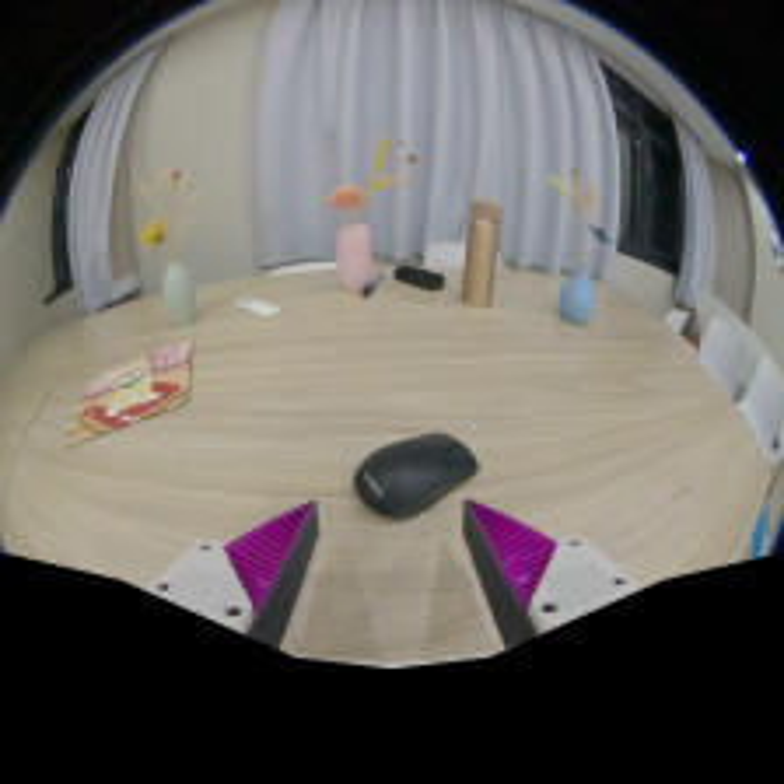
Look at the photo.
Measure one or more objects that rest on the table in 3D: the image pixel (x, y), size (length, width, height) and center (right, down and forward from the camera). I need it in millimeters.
black computer mouse: [407, 477]; [96, 53, 30]; [20, 69, 242] mm

